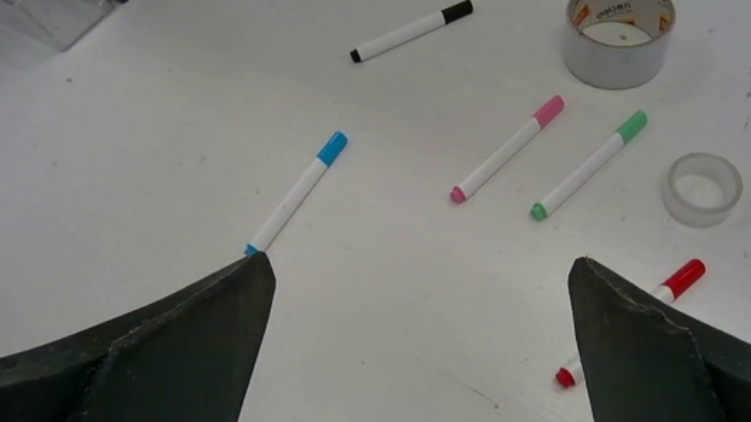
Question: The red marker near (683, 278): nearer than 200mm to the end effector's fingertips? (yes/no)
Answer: no

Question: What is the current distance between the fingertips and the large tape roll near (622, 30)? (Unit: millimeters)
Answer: approx. 412mm

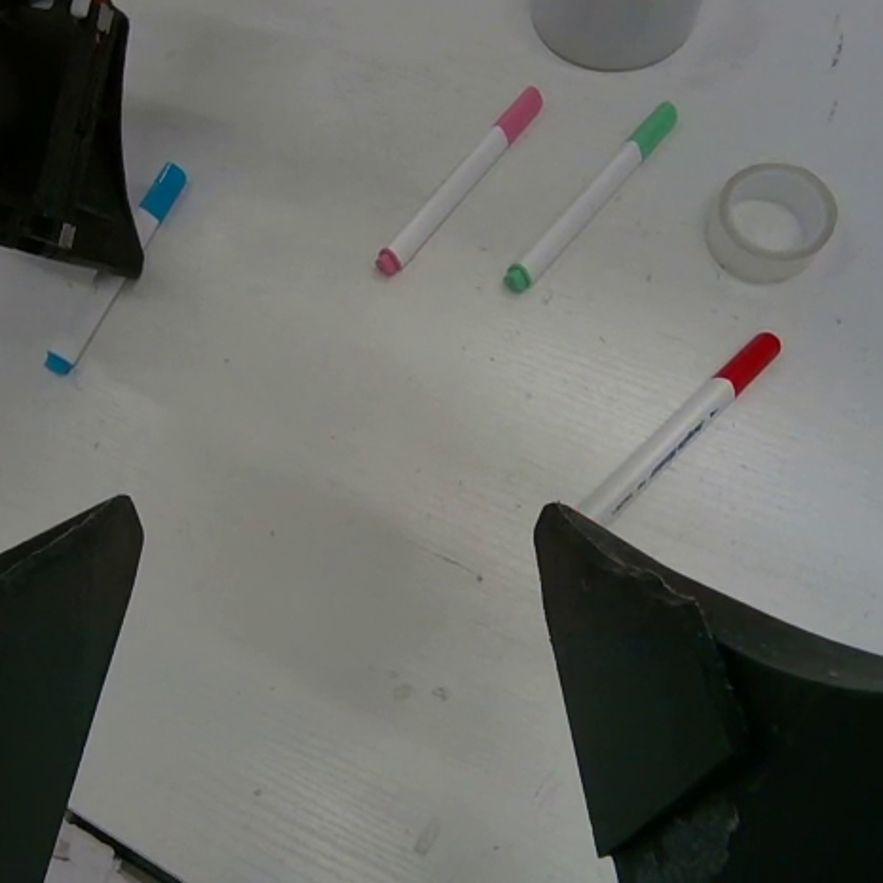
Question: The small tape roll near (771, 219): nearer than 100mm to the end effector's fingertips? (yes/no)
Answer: no

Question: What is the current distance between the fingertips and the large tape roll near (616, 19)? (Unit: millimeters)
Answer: approx. 320mm

